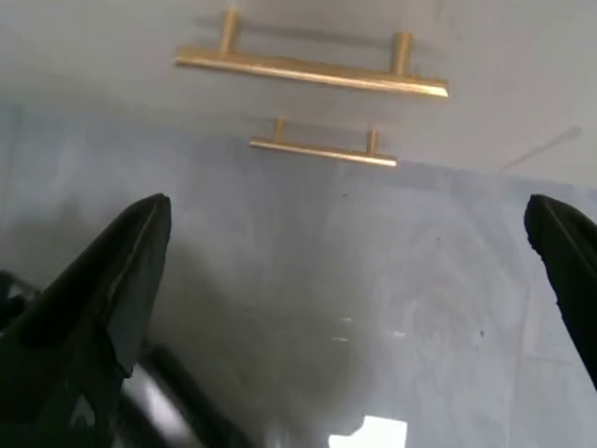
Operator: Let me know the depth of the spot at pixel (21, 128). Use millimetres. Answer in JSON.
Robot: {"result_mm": 659}
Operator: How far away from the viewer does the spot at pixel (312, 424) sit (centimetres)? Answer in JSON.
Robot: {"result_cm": 65.4}
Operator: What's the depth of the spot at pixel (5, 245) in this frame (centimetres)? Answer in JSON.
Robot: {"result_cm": 66.8}
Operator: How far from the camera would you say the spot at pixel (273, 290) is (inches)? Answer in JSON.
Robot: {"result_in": 25.2}
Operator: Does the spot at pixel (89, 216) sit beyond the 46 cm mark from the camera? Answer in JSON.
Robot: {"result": true}
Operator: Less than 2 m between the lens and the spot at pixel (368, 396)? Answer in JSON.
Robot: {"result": true}
